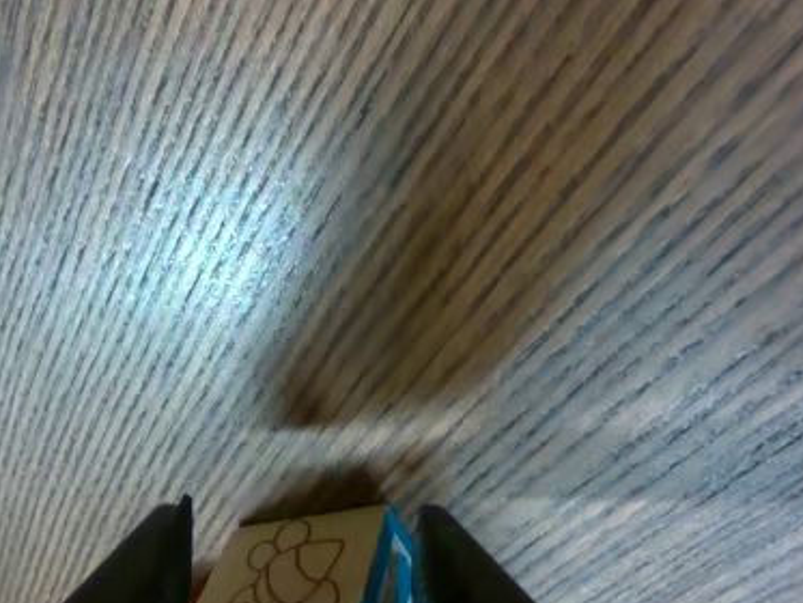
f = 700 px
**Question:** Before approaching the held cube at <291, 580>, how far must I move horizontally and vertically to be lined up, in cm?
**Answer:** Shift 0.1 cm left and 1.1 cm down.

